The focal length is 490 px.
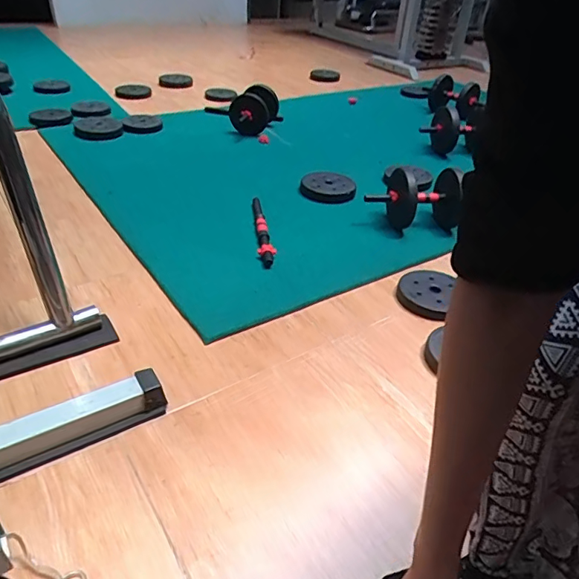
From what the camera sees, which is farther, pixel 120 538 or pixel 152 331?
pixel 152 331

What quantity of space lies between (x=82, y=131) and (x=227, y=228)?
0.700 m

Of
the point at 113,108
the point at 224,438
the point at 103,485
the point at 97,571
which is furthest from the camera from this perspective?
the point at 113,108

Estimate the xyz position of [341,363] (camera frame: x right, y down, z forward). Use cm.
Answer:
(11.4, 16.1, 106.5)

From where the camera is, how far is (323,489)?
816mm

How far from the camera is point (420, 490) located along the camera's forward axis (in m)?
0.815

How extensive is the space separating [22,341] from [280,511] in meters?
0.609

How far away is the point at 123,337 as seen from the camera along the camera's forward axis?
1052 mm

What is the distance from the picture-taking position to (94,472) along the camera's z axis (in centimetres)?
80.9

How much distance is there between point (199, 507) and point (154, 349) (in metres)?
0.376

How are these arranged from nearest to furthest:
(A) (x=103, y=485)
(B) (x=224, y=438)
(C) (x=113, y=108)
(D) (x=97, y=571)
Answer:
(D) (x=97, y=571)
(A) (x=103, y=485)
(B) (x=224, y=438)
(C) (x=113, y=108)

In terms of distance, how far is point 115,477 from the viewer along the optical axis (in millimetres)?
805

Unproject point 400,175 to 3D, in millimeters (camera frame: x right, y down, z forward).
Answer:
(318, -329, 1411)

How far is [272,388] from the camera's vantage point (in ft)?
3.261

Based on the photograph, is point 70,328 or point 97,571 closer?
point 97,571

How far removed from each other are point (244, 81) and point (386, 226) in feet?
5.433

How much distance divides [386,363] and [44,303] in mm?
775

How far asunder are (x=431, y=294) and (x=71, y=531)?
0.909 m

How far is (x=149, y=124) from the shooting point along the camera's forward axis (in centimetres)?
191.8

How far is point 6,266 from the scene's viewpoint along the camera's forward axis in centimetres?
123.6

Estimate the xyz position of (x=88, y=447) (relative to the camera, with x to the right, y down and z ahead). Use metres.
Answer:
(-0.349, 0.274, 0.843)

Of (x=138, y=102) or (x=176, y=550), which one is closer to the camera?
(x=176, y=550)

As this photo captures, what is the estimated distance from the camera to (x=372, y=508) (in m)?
0.789
